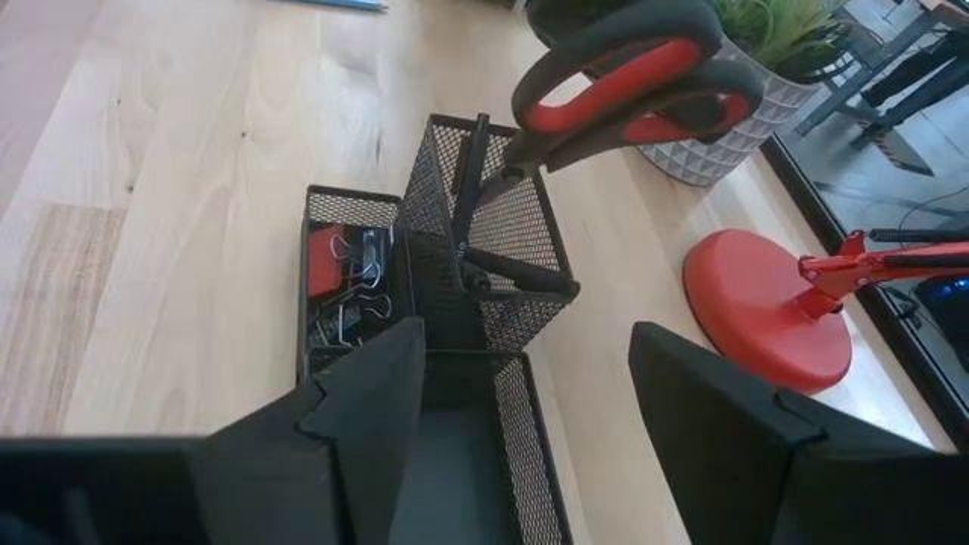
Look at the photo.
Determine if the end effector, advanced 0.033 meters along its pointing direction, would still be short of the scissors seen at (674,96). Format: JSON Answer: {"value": true}
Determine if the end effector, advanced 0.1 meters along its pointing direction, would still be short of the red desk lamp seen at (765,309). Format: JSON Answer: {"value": true}
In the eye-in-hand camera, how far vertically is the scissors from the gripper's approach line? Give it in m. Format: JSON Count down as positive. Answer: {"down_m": -0.053}
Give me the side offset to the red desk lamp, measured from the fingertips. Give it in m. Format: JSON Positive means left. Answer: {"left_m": -0.205}
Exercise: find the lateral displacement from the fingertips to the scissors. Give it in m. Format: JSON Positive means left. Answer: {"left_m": -0.049}
